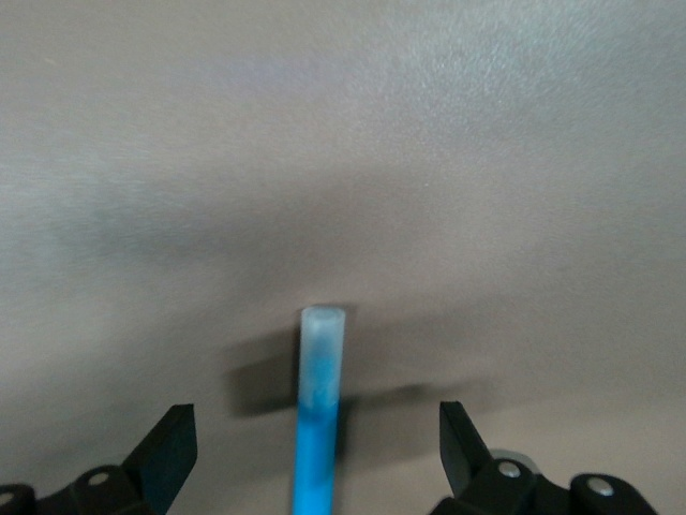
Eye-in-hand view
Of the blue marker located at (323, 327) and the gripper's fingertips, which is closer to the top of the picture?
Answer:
the blue marker located at (323, 327)
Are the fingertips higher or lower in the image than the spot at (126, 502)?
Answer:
higher
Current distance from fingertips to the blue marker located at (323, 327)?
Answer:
3.9 centimetres
